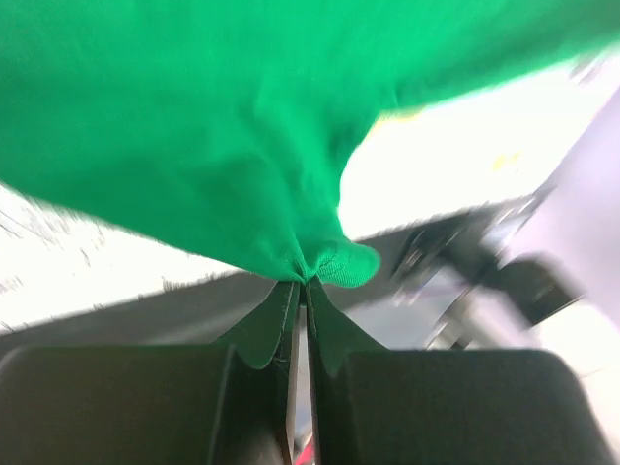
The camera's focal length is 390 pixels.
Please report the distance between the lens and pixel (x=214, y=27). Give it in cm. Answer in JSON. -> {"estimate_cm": 15.4}
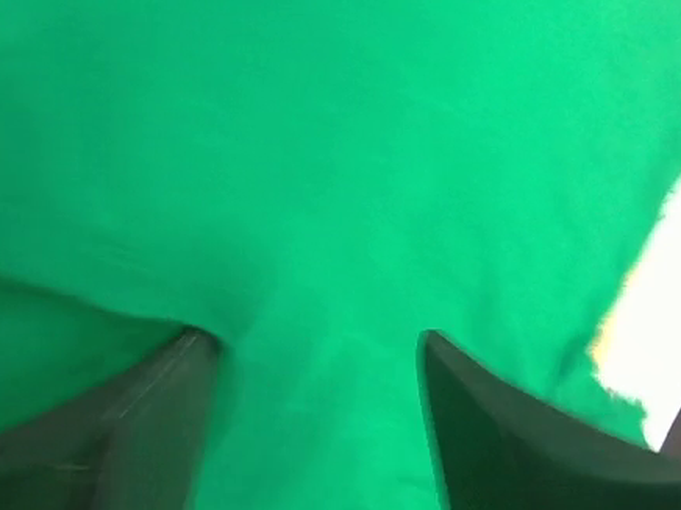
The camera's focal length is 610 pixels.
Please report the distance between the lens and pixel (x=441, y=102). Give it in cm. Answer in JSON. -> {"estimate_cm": 21.0}
